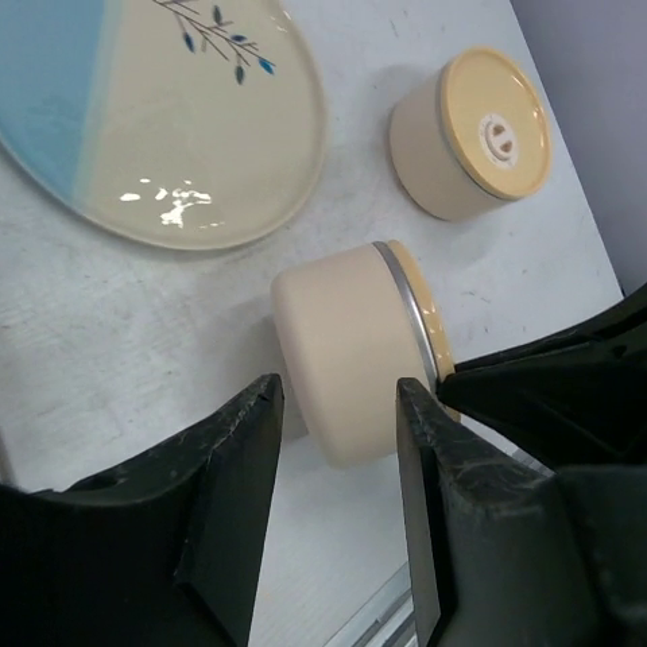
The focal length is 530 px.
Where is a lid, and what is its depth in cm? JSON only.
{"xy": [494, 115], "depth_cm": 39.0}
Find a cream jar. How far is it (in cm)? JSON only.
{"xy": [469, 134], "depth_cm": 36.9}
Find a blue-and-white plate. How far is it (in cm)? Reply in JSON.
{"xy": [167, 115], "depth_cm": 30.9}
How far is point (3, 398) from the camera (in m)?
0.252
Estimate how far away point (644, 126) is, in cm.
55.3
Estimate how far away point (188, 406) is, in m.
0.303
